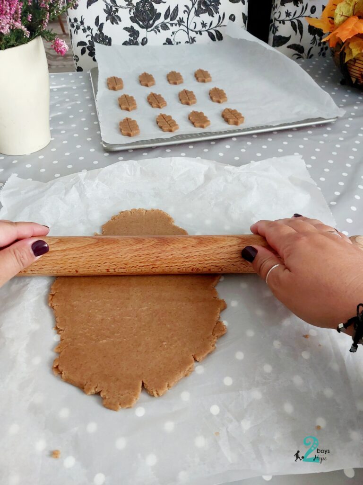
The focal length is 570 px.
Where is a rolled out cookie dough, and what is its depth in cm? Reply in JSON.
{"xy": [133, 322], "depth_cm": 71.3}
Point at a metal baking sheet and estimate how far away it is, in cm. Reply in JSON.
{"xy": [198, 135], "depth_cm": 99.4}
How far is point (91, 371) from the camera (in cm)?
67.6
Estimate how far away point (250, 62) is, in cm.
119.1
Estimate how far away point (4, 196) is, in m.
0.850
